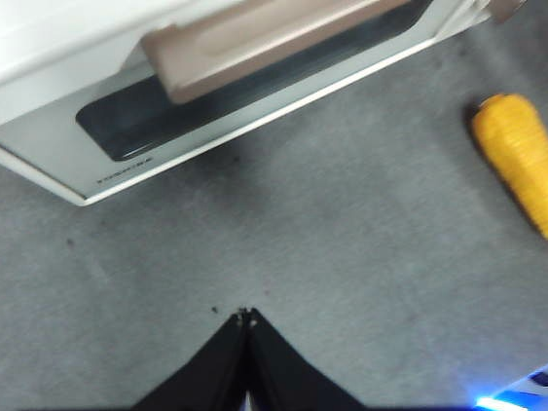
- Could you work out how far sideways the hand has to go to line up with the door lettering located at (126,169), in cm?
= 8.1 left
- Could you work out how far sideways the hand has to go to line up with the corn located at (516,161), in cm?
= 20.7 right
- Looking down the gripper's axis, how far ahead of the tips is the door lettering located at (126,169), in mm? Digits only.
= 184
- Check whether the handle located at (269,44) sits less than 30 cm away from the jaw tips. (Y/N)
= Y.
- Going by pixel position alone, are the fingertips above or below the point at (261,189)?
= Below.
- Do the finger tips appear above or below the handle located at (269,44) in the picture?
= Below.
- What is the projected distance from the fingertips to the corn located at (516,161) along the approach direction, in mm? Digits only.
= 237
